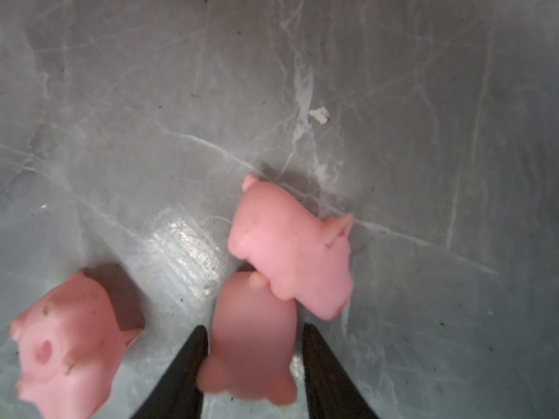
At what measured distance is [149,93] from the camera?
0.09 meters

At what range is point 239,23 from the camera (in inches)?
3.61

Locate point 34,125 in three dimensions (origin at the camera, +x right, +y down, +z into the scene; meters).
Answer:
(-0.109, -0.035, 0.092)

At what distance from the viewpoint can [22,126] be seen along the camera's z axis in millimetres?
92

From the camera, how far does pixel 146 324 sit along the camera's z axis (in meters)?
0.10

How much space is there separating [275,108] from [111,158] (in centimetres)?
7.4

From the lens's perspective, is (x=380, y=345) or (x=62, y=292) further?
(x=380, y=345)

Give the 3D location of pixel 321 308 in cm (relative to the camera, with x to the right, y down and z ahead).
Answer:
(1.2, 2.8, 7.4)

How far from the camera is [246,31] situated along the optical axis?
0.09 metres

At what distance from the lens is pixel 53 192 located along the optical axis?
0.10 meters

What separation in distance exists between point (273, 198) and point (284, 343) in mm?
45

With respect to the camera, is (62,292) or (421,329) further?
(421,329)

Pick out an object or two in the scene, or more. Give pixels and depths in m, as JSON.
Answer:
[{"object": "pig", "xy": [251, 348], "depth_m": 0.076}]

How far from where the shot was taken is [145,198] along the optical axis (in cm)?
9.7

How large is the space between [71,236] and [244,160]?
85mm

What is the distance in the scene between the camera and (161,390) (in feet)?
0.20

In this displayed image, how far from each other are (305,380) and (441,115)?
0.363 ft
